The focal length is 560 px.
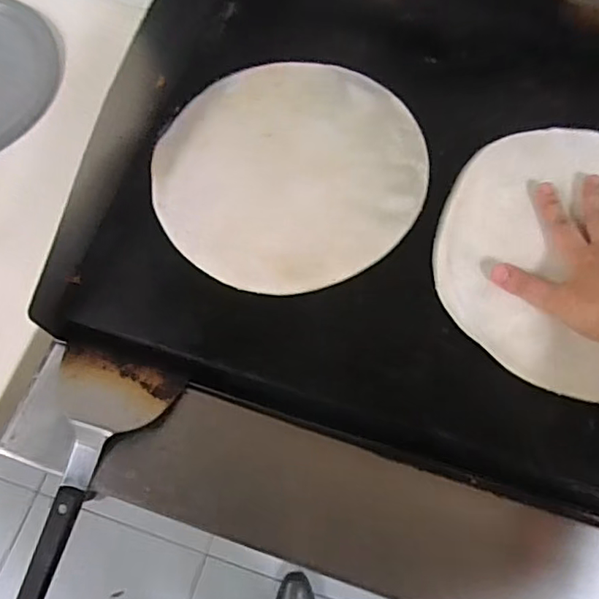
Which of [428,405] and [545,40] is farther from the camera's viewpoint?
[545,40]

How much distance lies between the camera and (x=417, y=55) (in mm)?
574

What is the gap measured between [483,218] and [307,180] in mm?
164

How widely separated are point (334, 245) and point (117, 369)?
0.700 ft

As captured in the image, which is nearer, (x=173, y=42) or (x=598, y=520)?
(x=598, y=520)

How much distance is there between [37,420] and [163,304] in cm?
13.8

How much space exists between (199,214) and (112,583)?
39.43 inches

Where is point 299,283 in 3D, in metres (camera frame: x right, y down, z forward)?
(0.000, -0.014, 0.474)

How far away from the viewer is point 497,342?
0.452m

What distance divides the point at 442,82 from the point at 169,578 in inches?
44.45

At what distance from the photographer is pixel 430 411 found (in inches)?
17.18

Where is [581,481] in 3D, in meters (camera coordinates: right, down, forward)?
(0.213, 0.137, 0.420)

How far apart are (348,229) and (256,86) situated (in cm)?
19.0

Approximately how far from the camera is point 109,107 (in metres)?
0.481

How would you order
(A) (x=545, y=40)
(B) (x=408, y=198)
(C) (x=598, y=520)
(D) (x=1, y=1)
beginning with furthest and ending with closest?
(D) (x=1, y=1) → (A) (x=545, y=40) → (B) (x=408, y=198) → (C) (x=598, y=520)

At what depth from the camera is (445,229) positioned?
0.480m

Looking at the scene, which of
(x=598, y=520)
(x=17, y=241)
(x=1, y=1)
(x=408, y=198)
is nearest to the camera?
(x=598, y=520)

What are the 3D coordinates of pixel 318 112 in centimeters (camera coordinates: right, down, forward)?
(1.8, -18.5, 55.1)

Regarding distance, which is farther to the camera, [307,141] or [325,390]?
[307,141]

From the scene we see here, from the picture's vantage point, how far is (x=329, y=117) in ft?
1.794

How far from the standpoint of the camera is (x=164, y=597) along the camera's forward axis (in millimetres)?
1196

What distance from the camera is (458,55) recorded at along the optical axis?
0.581 m

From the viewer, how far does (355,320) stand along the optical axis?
1.501 ft
